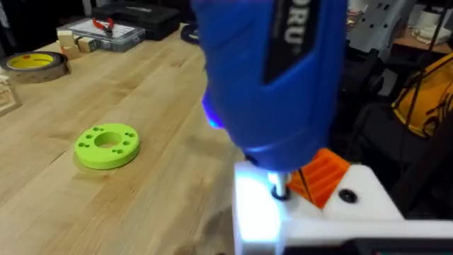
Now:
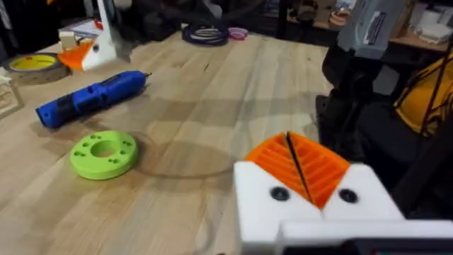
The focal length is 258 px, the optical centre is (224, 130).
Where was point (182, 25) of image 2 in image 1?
[181, 25]
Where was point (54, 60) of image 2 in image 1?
[51, 59]
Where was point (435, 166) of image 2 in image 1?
[433, 166]
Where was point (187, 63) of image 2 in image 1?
[185, 62]
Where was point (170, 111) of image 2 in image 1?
[168, 111]
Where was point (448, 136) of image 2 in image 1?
[446, 137]
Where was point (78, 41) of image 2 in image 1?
[76, 40]
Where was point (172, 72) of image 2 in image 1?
[171, 72]
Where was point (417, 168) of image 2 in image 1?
[415, 168]
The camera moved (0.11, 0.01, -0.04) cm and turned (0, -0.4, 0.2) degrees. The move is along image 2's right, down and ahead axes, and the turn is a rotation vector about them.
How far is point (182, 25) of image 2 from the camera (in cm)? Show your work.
Same point in image 1: (181, 25)
Lens distortion: small
Without the rotation = (181, 25) rotated by (0, 0.4, -0.2) degrees = (182, 25)
Disparity in x = 182 - 182 = 0 px, too small to triangulate
Depth ≈ 92.6 cm
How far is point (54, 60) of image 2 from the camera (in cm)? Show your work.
Same point in image 1: (51, 59)
Lens distortion: small
Without the rotation = (51, 59) rotated by (0, 0.4, -0.2) degrees = (53, 60)
Disparity in x = 53 - 54 = -1 px, too small to triangulate
Depth ≈ 56.7 cm
